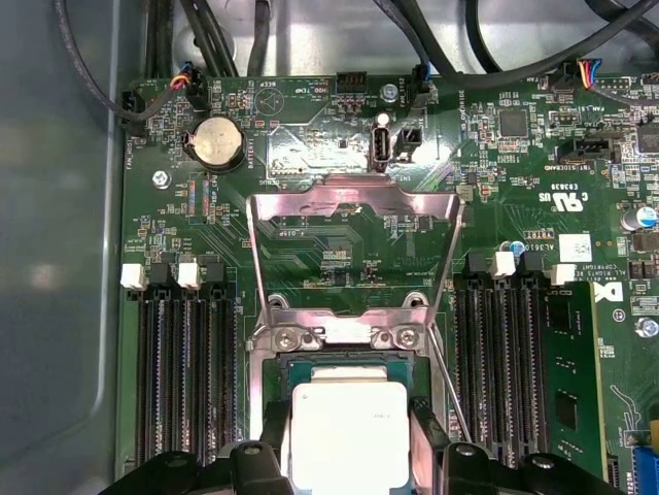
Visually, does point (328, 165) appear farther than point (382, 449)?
Yes

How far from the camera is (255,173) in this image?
168mm

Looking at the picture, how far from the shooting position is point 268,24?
0.190 m

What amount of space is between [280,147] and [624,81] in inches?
5.88

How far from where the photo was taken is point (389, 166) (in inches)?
6.63

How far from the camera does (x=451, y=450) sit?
107 millimetres

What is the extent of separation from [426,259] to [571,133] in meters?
0.082

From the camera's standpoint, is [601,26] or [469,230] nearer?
[469,230]

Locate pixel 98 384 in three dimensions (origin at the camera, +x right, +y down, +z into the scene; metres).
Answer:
(-0.085, 0.049, 0.151)

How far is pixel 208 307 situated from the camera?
0.520 ft

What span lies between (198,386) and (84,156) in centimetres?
9.5

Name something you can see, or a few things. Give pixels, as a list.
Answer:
- cpu cover [355,197]

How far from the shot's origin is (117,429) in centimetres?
15.6

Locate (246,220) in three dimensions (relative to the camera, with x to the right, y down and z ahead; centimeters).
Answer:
(-3.3, -1.3, 16.6)

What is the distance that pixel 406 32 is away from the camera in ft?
0.424

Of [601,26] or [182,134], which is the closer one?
[182,134]

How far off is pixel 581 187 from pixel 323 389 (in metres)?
0.133

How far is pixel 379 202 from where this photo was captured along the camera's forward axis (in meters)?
0.166
